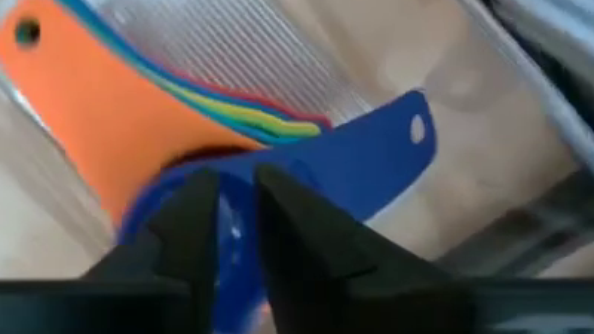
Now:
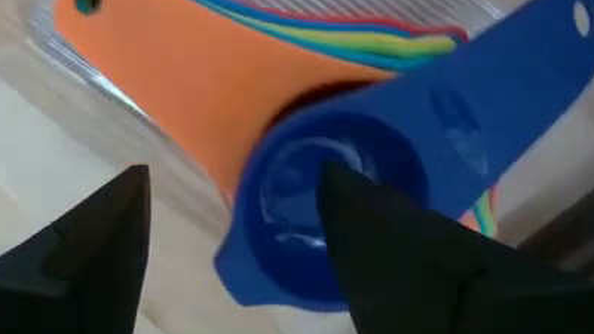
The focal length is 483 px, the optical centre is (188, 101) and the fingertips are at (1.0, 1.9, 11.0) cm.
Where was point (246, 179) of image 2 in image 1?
[133, 210]
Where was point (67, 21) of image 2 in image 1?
[4, 47]
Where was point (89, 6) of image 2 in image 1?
[27, 39]
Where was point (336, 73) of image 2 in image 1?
[224, 138]
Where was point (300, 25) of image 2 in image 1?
[204, 94]
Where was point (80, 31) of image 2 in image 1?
[15, 59]
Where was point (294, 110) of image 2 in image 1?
[184, 162]
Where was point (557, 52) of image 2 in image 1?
[393, 151]
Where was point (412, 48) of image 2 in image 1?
[286, 129]
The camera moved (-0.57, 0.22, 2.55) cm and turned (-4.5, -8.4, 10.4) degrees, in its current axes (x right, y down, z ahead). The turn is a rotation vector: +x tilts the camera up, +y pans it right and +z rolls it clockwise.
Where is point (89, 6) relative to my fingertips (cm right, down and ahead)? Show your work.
In image 1: (27, 39)
Lens distortion: small
With the camera's turn undone = (27, 39) rotated by (4.5, 8.4, -10.4) degrees = (89, 26)
Disparity in y = 26 − 6 = 20 px
Pixels from centre = 26 − 101 = -75 px
Depth = (focal length × move down − pixels from centre × move ahead) / disparity = (483 × 0.22 − (-75) × 2.55) / 20 = (106.26 − (-191.25)) / 20 = 297.51 / 20 = 14.9 cm
Right of the camera = (x − centre x) × depth / focal length = (89 − 188) × 14.9 / 483 = -3.1 cm
Down from the camera = (y − centre y) × depth / focal length = (6 − 101) × 14.9 / 483 = -2.9 cm
From the fingertips = (right, down, depth) − fingertips = (-3.1, -2.9, 14.9) − (1.0, 1.9, 11.0) = (-4.1, -4.8, 3.9) cm
Would the fingertips close on that exact spot? no
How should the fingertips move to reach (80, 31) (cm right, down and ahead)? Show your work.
In image 1: (15, 59)
Lens distortion: small
With the camera's turn undone = (15, 59) rotated by (4.5, 8.4, -10.4) degrees = (82, 48)
Disparity in y = 48 − 31 = 17 px
Pixels from centre = 48 − 101 = -53 px
Depth = (focal length × move down − pixels from centre × move ahead) / disparity = (483 × 0.22 − (-53) × 2.55) / 17 = (106.26 − (-135.15)) / 17 = 241.41 / 17 = 14.2 cm
Right of the camera = (x − centre x) × depth / focal length = (80 − 188) × 14.2 / 483 = -3.2 cm
Down from the camera = (y − centre y) × depth / focal length = (31 − 101) × 14.2 / 483 = -2.1 cm
From the fingertips = (right, down, depth) − fingertips = (-3.2, -2.1, 14.2) − (1.0, 1.9, 11.0) = (-4.2, -4.0, 3.2) cm
Would the fingertips close on that exact spot? no
